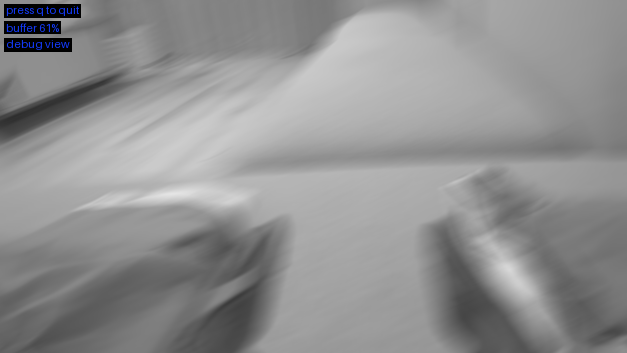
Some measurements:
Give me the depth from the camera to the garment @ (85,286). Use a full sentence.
Measured from the camera, the garment @ (85,286) is 19 centimetres away.
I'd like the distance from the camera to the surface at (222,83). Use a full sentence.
In camera coordinates, the surface at (222,83) has a depth of 271 centimetres.
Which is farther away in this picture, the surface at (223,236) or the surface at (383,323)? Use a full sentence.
Comparing the surface at (223,236) with the surface at (383,323), the object at greater depth is the surface at (223,236).
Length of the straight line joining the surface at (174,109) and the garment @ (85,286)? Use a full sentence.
The Euclidean distance from the surface at (174,109) to the garment @ (85,286) measures 218 centimetres.
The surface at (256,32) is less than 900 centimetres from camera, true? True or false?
true
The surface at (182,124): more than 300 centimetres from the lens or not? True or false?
false
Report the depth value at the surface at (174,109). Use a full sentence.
Measured from the camera, the surface at (174,109) is 222 centimetres away.
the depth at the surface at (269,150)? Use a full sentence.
The surface at (269,150) has a depth from the camera of 60 centimetres.
